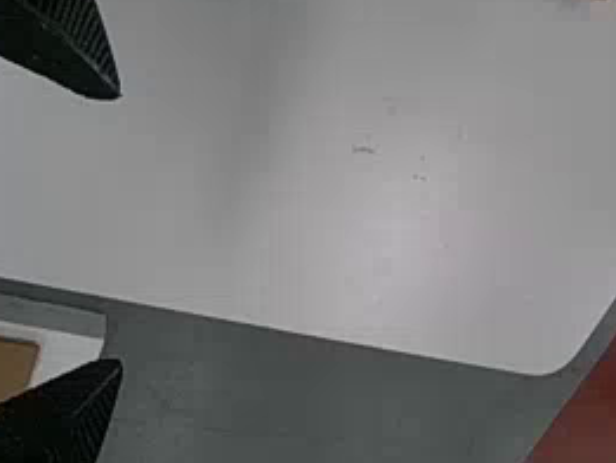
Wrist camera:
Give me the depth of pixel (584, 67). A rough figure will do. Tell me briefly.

From the lens, pixel (584, 67) is about 14 inches away.

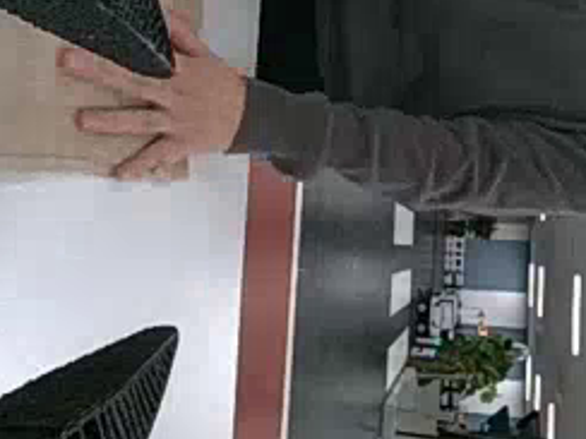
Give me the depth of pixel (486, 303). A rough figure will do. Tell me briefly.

From the lens, pixel (486, 303) is about 493 inches away.

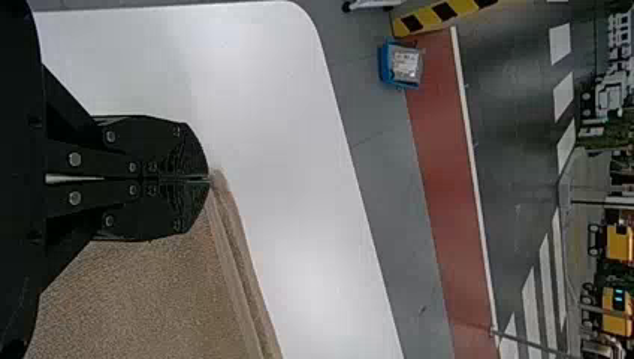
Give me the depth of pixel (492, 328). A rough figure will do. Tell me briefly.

From the lens, pixel (492, 328) is about 123 inches away.

